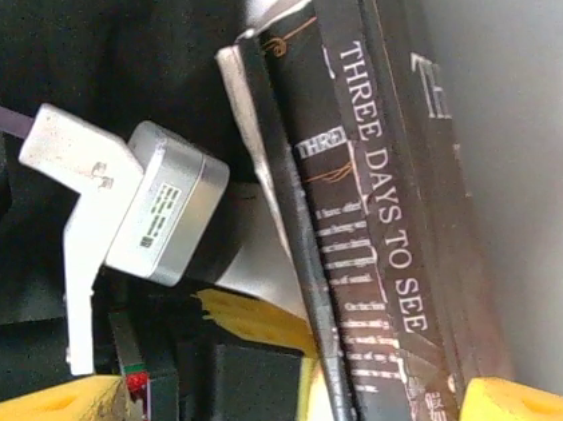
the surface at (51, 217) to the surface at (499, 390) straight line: 14.4 centimetres
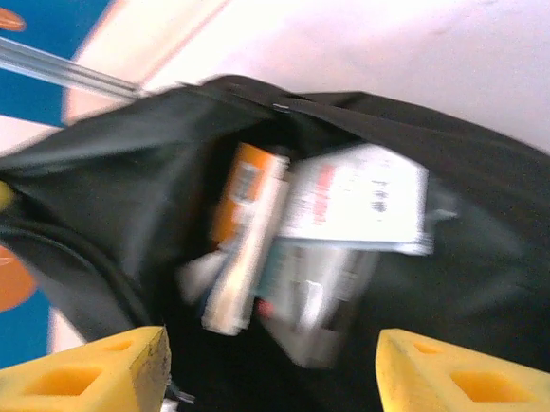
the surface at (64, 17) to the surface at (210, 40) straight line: 28.2 centimetres
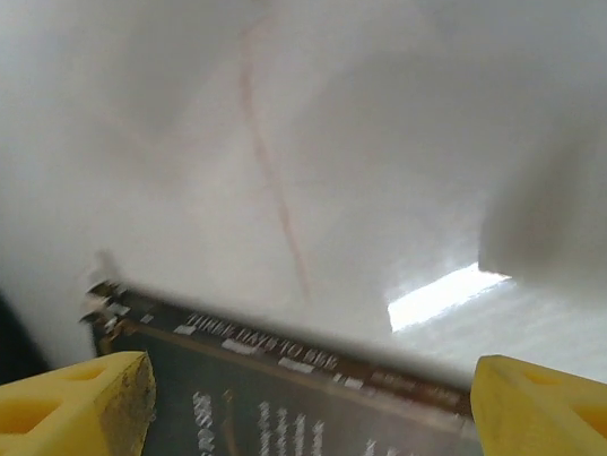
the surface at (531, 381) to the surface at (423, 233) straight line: 4.1 centimetres
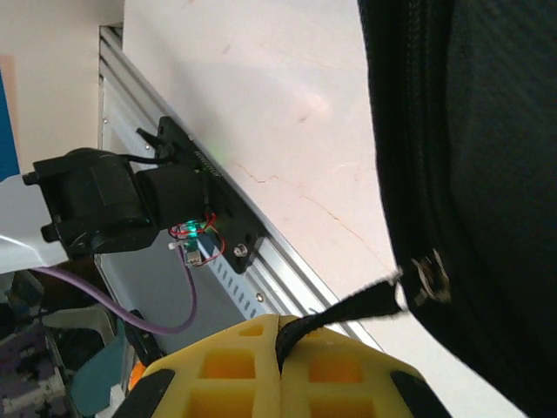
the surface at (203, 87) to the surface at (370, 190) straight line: 20.5 centimetres
